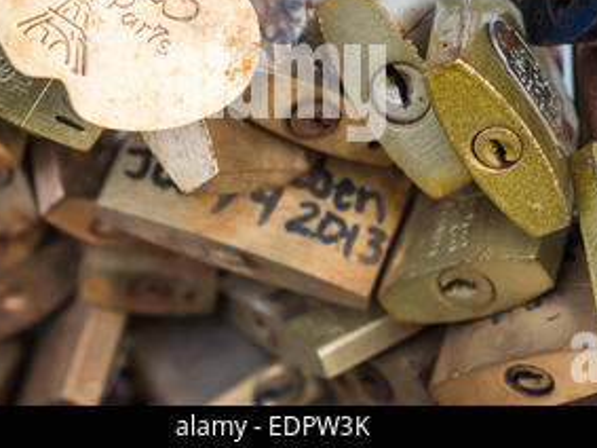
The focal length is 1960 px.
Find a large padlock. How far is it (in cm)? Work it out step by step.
Position in the image: (268, 222)
Endpoints: (98, 201), (391, 239)
Span in pixels = sqrt((391 - 98)^2 + (239 - 201)^2) = 295 px
True span: about 6.5 cm
Depth = focal length * true span / span in pixels = 1960 * 6.5 / 295 = 43.2 cm
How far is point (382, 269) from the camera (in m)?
0.430
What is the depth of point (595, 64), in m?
0.411
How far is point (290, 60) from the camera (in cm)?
39.9
